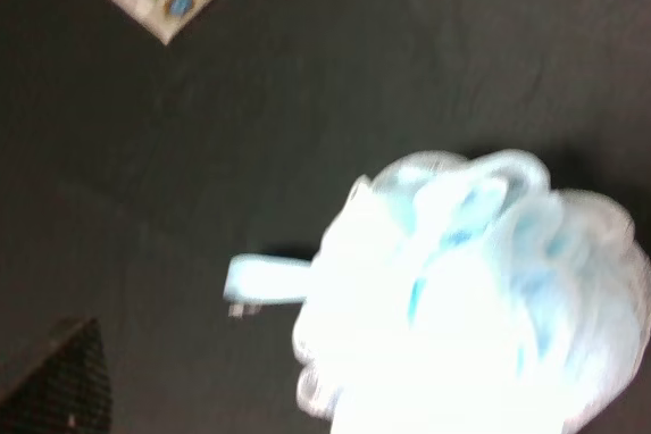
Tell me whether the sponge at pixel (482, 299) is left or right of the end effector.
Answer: right
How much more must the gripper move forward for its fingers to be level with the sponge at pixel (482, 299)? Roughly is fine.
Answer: 0.11 m
